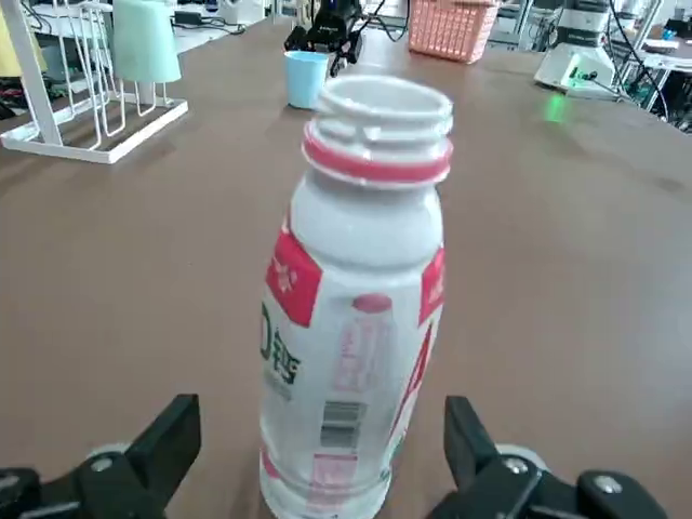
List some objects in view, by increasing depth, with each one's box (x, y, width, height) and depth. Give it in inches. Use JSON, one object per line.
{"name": "white plastic bottle", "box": [261, 76, 191, 443], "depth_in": 4.8}
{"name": "light blue cup", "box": [112, 0, 70, 83], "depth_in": 19.2}
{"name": "light blue cup", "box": [284, 51, 45, 58], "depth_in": 28.0}
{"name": "pink plastic basket", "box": [409, 0, 91, 63], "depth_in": 51.4}

